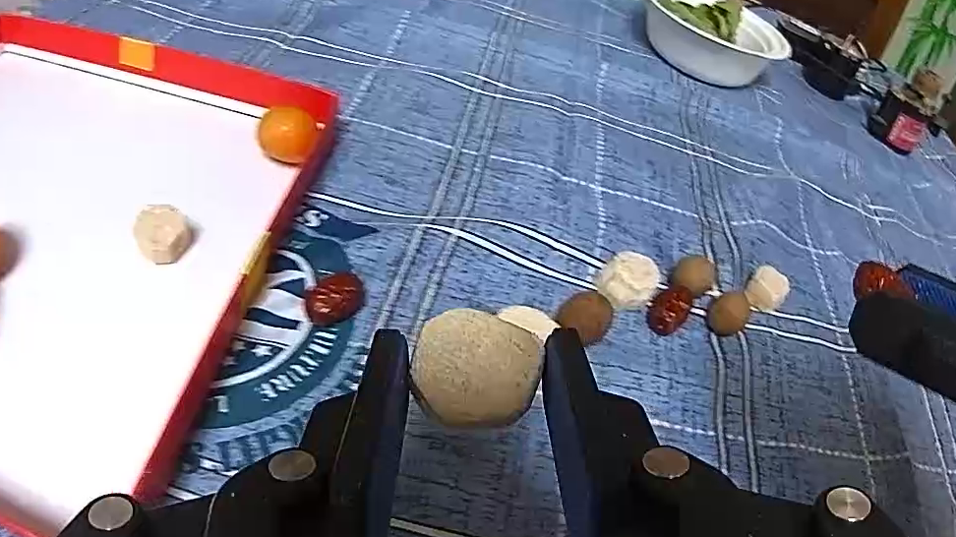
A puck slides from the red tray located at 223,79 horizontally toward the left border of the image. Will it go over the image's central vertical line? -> no
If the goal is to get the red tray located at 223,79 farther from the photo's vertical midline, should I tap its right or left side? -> right
